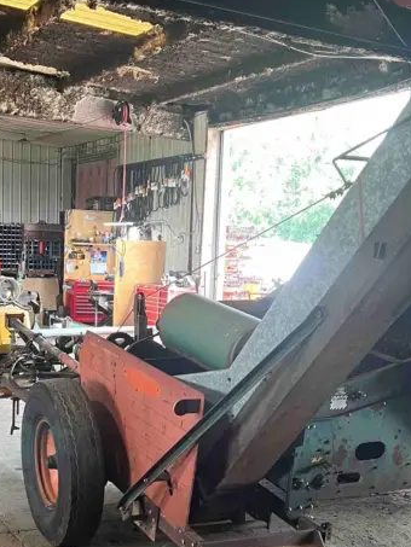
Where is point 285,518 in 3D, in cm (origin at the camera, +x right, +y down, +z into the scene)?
(42, 128, 403)

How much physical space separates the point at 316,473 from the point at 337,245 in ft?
4.63

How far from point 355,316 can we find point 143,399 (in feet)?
4.74

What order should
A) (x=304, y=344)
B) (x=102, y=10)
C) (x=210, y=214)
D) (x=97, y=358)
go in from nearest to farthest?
1. (x=304, y=344)
2. (x=97, y=358)
3. (x=102, y=10)
4. (x=210, y=214)

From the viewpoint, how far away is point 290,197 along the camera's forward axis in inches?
968

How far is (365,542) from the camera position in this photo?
4891 millimetres

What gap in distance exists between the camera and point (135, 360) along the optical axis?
172 inches

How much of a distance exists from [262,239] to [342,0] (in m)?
11.0

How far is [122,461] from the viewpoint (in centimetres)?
446

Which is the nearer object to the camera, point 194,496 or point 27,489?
point 194,496

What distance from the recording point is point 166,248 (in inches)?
558

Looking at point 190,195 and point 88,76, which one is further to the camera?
point 190,195

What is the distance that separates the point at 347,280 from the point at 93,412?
2140 millimetres

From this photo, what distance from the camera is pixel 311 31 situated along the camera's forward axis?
5.76 metres

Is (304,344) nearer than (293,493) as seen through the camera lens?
Yes

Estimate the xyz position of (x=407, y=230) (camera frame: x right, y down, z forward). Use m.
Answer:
(0.73, -0.15, 2.93)

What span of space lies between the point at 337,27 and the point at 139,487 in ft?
11.9

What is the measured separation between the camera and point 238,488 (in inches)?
153

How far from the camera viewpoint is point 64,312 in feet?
53.6

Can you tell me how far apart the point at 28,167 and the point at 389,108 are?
43.3 ft

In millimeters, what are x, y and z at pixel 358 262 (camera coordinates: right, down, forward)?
(585, -35, 3085)

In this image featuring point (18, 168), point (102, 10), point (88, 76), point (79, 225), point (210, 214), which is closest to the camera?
point (102, 10)

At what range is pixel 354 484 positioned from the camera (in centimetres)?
417
